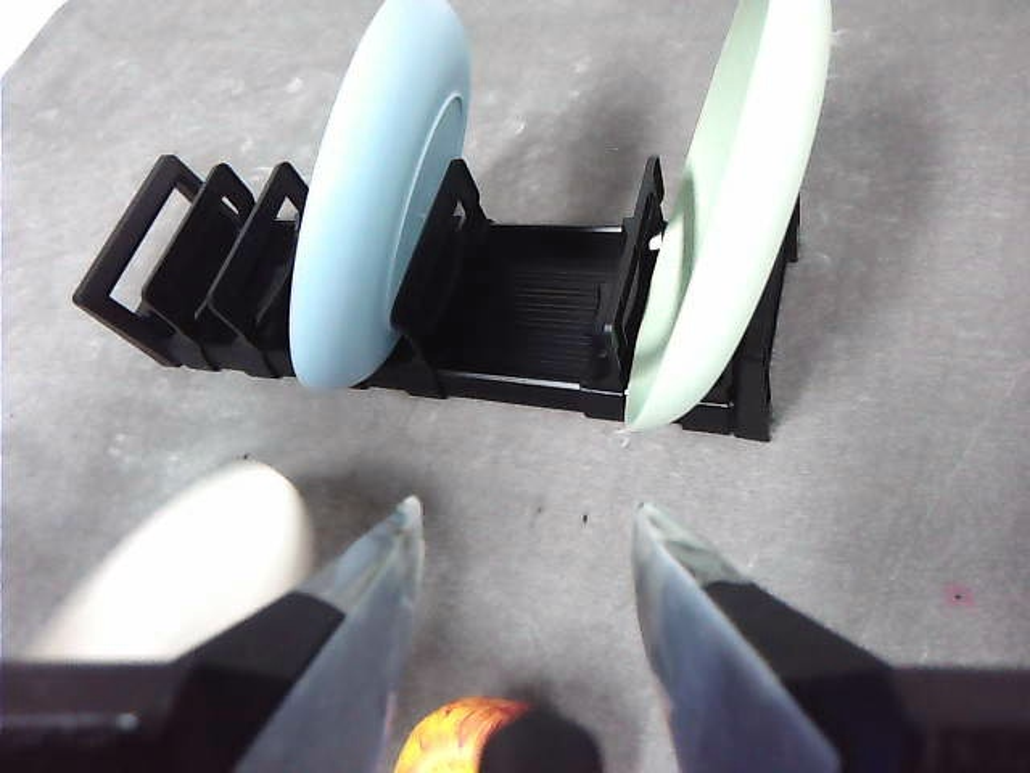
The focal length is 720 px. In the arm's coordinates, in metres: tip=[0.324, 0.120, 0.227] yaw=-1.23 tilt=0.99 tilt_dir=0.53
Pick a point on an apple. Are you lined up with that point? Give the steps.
Apple: at (467, 738)
Going straight down, the gripper lands at: (661, 723)
Gap right in the picture ≈ -0.065 m
Gap up in the picture ≈ -0.012 m
Picture right, in the arm's axes = (cos(yaw), sin(yaw)) = (cos(-1.23), sin(-1.23)) = (0.334, -0.942)
Picture up, in the arm's axes = (-sin(yaw), cos(yaw)) = (0.942, 0.334)
Move = gap right * picture right + gap up * picture up = -0.065 * (0.334, -0.942) + (-0.012) * (0.942, 0.334) = (-0.033, 0.057) m
Goal = tip + move = (0.324, 0.120) + (-0.033, 0.057) = (0.291, 0.177) m
Distance to move = sqrt((-0.033)^2 + 0.057^2) = 0.066 m
Lined up (within 0.02 m)? 0.066 >= 0.02, so no
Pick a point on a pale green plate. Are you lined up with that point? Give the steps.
Pale green plate: at (733, 194)
Going straight down, the gripper lands at: (661, 723)
Gap right in the picture ≈ 0.052 m
Gap up in the picture ≈ 0.108 m
Picture right, in the arm's axes = (cos(yaw), sin(yaw)) = (cos(-1.23), sin(-1.23)) = (0.334, -0.942)
Picture up, in the arm's axes = (-sin(yaw), cos(yaw)) = (0.942, 0.334)
Move = gap right * picture right + gap up * picture up = 0.052 * (0.334, -0.942) + 0.108 * (0.942, 0.334) = (0.119, -0.013) m
Goal = tip + move = (0.324, 0.120) + (0.119, -0.013) = (0.443, 0.107) m
Distance to move = sqrt(0.119^2 + (-0.013)^2) = 0.120 m
Lined up (within 0.02 m)? 0.120 >= 0.02, so no
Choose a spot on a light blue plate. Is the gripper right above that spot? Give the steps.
Light blue plate: at (379, 194)
Going straight down, the gripper lands at: (661, 723)
Gap right in the picture ≈ -0.072 m
Gap up in the picture ≈ 0.164 m
Picture right, in the arm's axes = (cos(yaw), sin(yaw)) = (cos(-1.23), sin(-1.23)) = (0.334, -0.942)
Picture up, in the arm's axes = (-sin(yaw), cos(yaw)) = (0.942, 0.334)
Move = gap right * picture right + gap up * picture up = -0.072 * (0.334, -0.942) + 0.164 * (0.942, 0.334) = (0.130, 0.123) m
Goal = tip + move = (0.324, 0.120) + (0.130, 0.123) = (0.454, 0.243) m
Distance to move = sqrt(0.130^2 + 0.123^2) = 0.179 m
Lined up (within 0.02 m)? 0.179 >= 0.02, so no
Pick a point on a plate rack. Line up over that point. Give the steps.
Plate rack: at (531, 306)
Going straight down, the gripper lands at: (661, 723)
Gap right in the picture ≈ -0.051 m
Gap up in the picture ≈ 0.224 m
Picture right, in the arm's axes = (cos(yaw), sin(yaw)) = (cos(-1.23), sin(-1.23)) = (0.334, -0.942)
Picture up, in the arm's axes = (-sin(yaw), cos(yaw)) = (0.942, 0.334)
Move = gap right * picture right + gap up * picture up = -0.051 * (0.334, -0.942) + 0.224 * (0.942, 0.334) = (0.194, 0.123) m
Goal = tip + move = (0.324, 0.120) + (0.194, 0.123) = (0.518, 0.243) m
Distance to move = sqrt(0.194^2 + 0.123^2) = 0.230 m
Lined up to begin with (within 0.02 m)? 0.230 >= 0.02, so no
